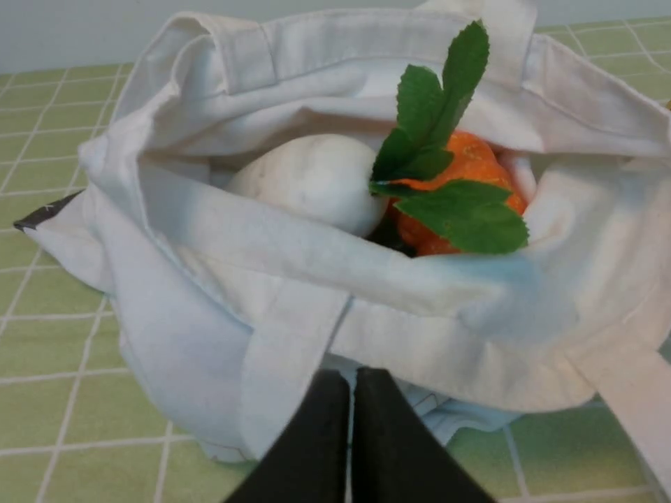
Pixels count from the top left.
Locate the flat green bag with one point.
Flat green bag not found
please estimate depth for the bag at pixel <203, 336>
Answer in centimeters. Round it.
21
